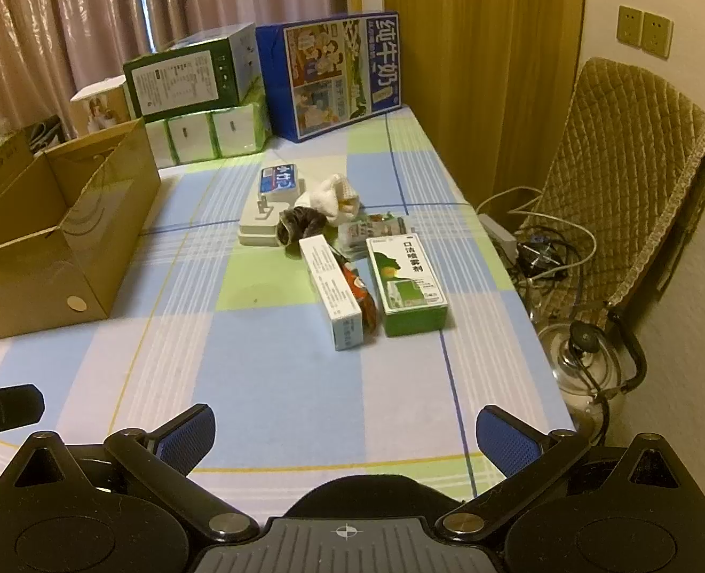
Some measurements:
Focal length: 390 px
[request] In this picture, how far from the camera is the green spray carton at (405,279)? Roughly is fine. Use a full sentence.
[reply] The green spray carton at (405,279) appears at a camera distance of 37 cm.
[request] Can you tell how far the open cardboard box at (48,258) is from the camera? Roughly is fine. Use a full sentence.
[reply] Measured from the camera, the open cardboard box at (48,258) is 32 cm away.
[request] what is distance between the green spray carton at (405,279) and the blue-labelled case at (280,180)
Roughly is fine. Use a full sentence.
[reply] The green spray carton at (405,279) and the blue-labelled case at (280,180) are 26 cm apart.
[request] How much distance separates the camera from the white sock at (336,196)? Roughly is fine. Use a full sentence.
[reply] From where the picture was taken, the white sock at (336,196) is about 47 cm away.
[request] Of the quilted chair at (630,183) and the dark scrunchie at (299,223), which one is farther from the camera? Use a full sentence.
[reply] Given the dark scrunchie at (299,223) and the quilted chair at (630,183), the farther one from the lens is the quilted chair.
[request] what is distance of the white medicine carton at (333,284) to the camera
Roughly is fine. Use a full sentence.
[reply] In camera coordinates, the white medicine carton at (333,284) has a depth of 35 cm.
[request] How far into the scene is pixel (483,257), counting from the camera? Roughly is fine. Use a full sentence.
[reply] The camera is separated from pixel (483,257) by 44 cm.
